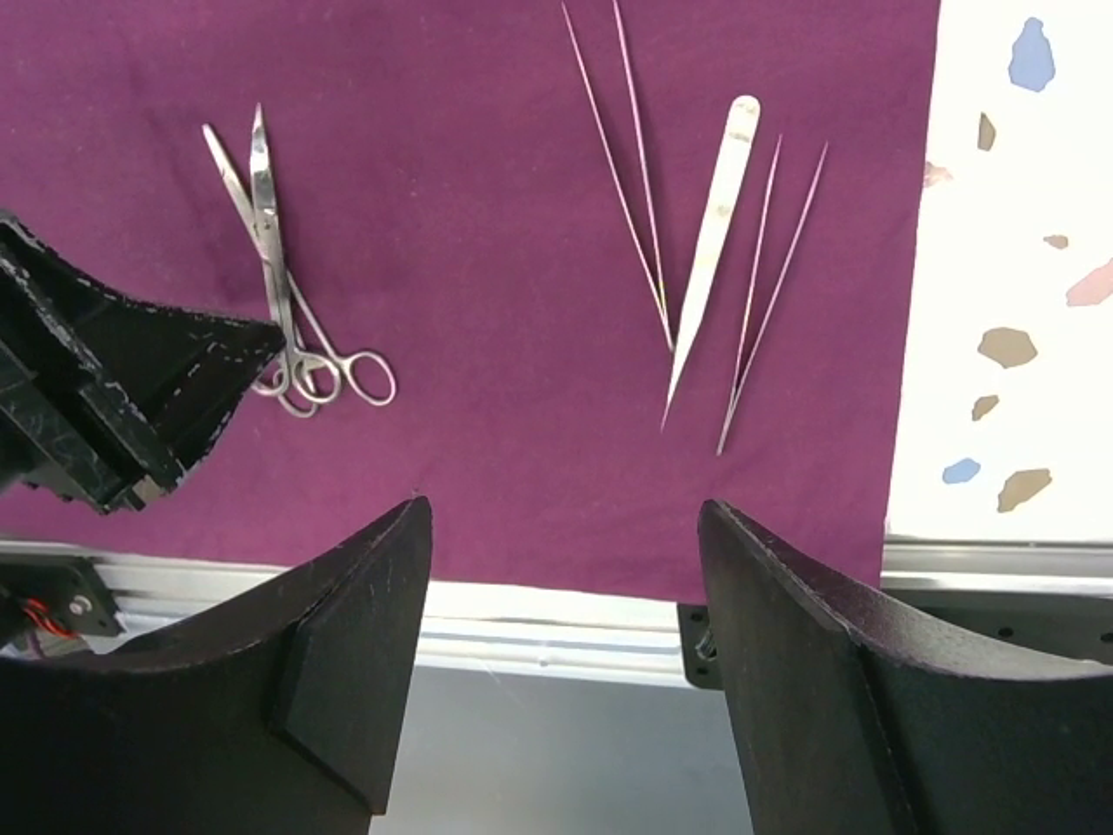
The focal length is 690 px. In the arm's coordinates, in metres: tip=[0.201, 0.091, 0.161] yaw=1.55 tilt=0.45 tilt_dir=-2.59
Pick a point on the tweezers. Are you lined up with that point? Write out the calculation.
Tweezers: pixel (710, 253)
Where the gripper would land: (659, 300)
Offset right in the image ~ 0.019 m
Offset up in the image ~ 0.020 m
Image right, in the arm's axes = (cos(yaw), sin(yaw)) = (cos(1.55), sin(1.55)) = (0.021, 1.000)
Image up, in the arm's axes = (-sin(yaw), cos(yaw)) = (-1.000, 0.021)
Move = offset right * image right + offset up * image up = 0.019 * (0.021, 1.000) + 0.020 * (-1.000, 0.021) = (-0.020, 0.019) m
New position = tip + move = (0.201, 0.091) + (-0.020, 0.019) = (0.181, 0.110) m
Length of the move = sqrt((-0.020)**2 + 0.019**2) = 0.028 m
Lined up (within 0.02 m)? 0.028 >= 0.02, so no
